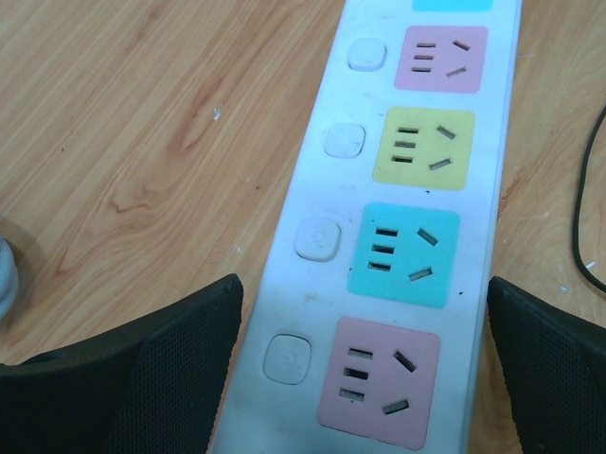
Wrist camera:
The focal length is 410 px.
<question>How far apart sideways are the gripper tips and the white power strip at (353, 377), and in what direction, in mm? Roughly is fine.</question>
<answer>Left: 2 mm.</answer>
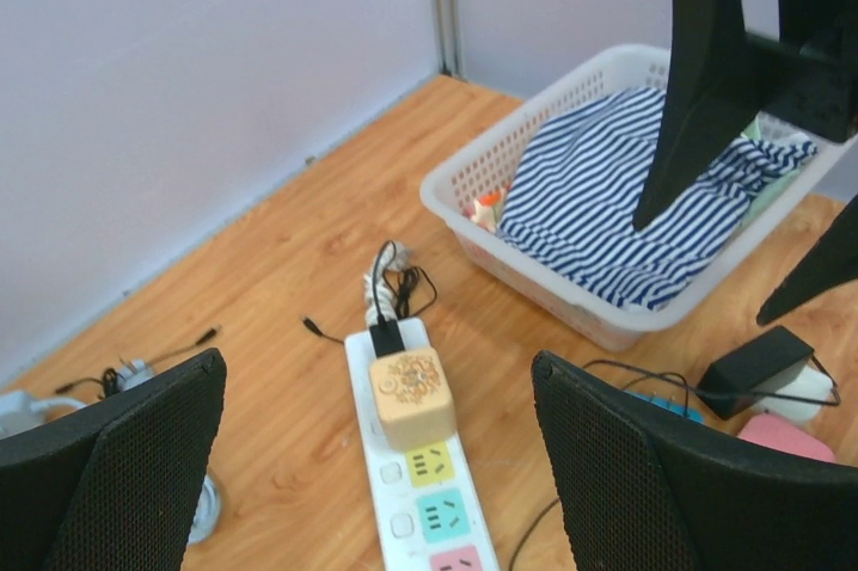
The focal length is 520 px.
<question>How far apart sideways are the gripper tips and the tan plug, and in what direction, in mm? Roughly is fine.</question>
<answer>Right: 24 mm.</answer>
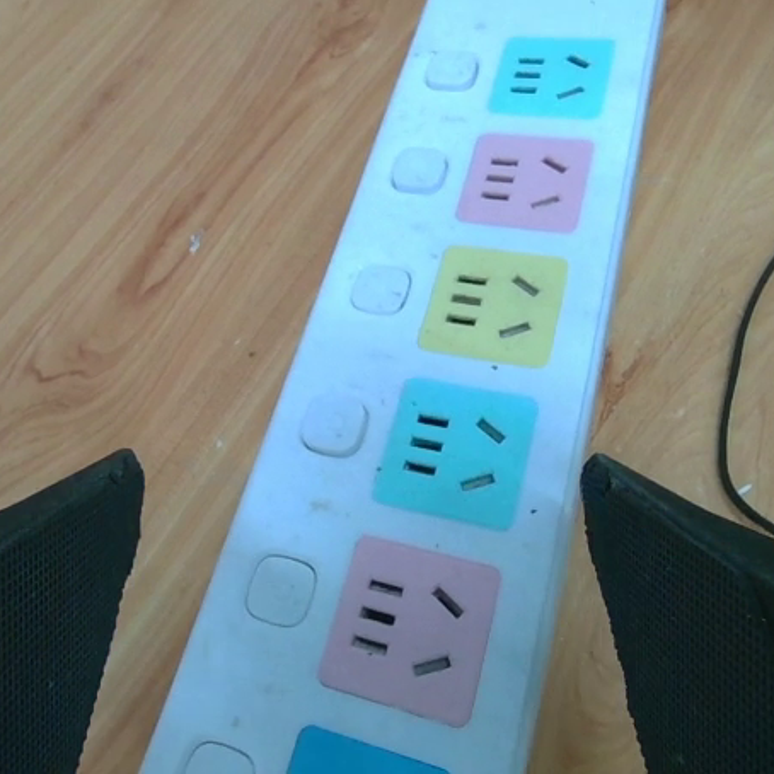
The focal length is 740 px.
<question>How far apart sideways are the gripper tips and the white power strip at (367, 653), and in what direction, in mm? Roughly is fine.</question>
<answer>Right: 2 mm.</answer>
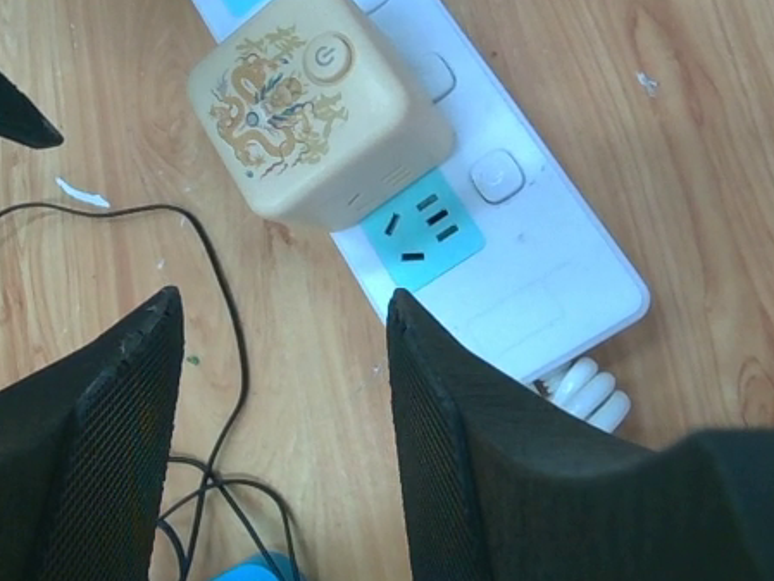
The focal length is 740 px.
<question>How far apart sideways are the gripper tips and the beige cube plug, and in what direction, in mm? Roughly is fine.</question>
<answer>Right: 8 mm.</answer>
